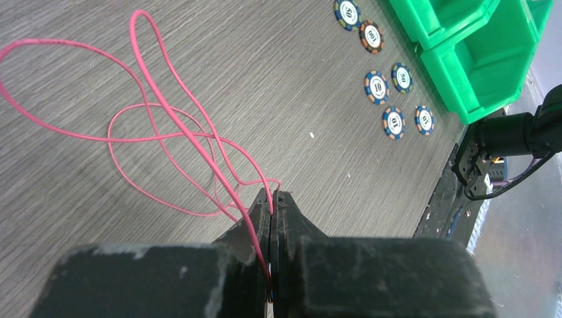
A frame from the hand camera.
distance from camera to the spot at column 413, row 36 = 365 mm
the spot at column 451, row 150 vs the spot at column 396, row 176 nearer camera = the spot at column 396, row 176
the spot at column 54, row 165 depth estimate = 172 mm
relative depth the spot at column 421, row 118 wrt the spot at column 319, row 279 = 347 mm
the spot at column 465, row 191 camera depth = 417 mm
the spot at column 54, row 165 to the spot at column 421, row 118 straight line = 388 mm
